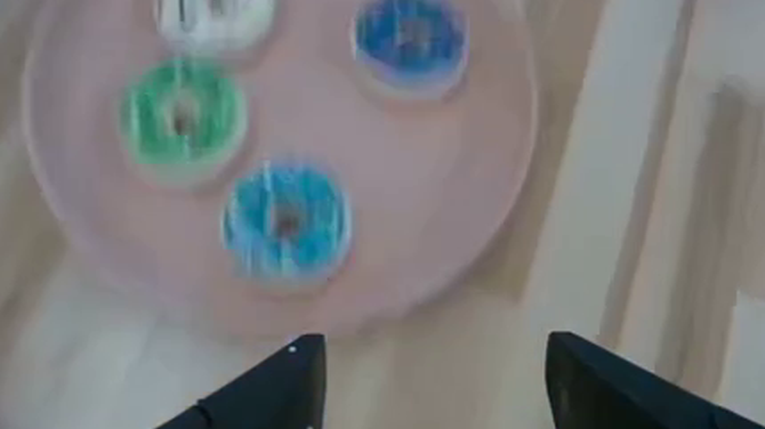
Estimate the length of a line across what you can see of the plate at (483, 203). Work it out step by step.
Actual size ≈ 19.0 cm
Edge pixels: (29, 136), (534, 136)
Size in the image = 534 - 29 = 505 px
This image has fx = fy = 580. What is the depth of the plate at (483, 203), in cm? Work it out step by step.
Depth = focal length * actual size / size in the image = 580 * 19.0 / 505 = 21.8 cm
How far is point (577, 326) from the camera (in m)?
0.23
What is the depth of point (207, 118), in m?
0.22
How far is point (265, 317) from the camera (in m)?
0.20
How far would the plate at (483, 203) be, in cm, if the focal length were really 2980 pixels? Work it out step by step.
Depth = focal length * actual size / size in the image = 2980 * 19.0 / 505 = 112.1 cm
